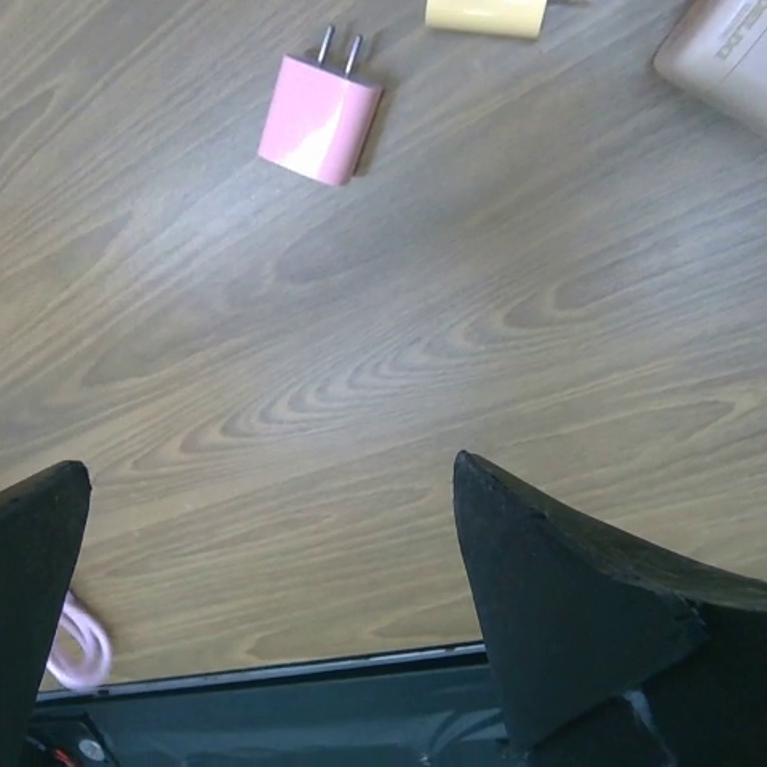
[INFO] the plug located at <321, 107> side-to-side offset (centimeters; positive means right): 1.9
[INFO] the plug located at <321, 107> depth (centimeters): 25.5
